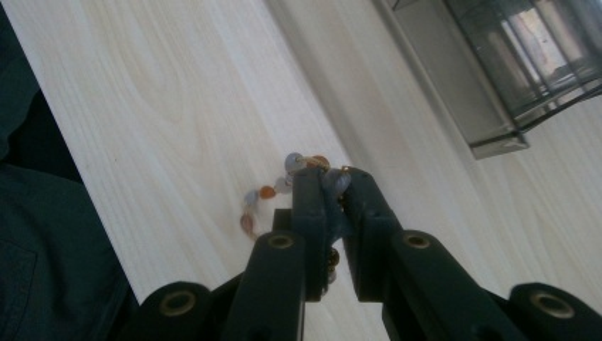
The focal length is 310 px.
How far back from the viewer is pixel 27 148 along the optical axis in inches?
9.83

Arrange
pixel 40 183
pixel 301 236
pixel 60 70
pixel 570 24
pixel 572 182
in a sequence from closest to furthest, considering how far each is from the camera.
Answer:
pixel 301 236, pixel 570 24, pixel 60 70, pixel 572 182, pixel 40 183

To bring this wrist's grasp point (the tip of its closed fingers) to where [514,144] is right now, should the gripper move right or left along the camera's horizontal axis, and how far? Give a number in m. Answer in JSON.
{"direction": "right", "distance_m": 0.070}

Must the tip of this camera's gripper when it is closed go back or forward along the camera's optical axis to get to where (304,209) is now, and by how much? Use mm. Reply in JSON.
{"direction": "back", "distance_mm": 28}

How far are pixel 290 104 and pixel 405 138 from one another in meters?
0.08

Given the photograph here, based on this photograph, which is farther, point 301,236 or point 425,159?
point 425,159

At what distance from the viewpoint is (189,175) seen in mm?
186

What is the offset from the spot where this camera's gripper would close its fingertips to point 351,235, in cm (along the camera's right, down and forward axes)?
(0.6, 1.2, -2.4)

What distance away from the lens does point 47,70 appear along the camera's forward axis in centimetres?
18.3

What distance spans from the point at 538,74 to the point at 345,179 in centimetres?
10.8

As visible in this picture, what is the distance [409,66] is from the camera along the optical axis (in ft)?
0.70

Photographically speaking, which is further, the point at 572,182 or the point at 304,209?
the point at 572,182

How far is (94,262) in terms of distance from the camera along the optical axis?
0.25 metres

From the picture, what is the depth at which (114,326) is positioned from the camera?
0.870ft

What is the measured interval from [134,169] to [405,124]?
0.17 m

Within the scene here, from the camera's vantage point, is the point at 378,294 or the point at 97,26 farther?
the point at 97,26

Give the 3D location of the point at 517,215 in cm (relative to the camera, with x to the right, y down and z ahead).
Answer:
(14.9, 3.1, 21.1)

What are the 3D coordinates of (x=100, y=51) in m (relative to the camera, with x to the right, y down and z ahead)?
(-0.123, -0.073, 0.188)

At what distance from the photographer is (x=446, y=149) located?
8.25 inches

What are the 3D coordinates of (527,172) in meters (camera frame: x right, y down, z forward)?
(0.160, 0.002, 0.216)

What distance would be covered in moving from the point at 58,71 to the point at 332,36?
172 mm

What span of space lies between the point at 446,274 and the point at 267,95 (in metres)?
0.16

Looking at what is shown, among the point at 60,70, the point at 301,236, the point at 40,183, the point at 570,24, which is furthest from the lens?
the point at 40,183

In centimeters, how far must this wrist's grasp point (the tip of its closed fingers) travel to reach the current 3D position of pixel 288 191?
8.2

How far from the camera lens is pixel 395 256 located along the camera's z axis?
0.227 feet

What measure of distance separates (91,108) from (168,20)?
7.3 cm

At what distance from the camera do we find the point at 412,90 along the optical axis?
0.21m
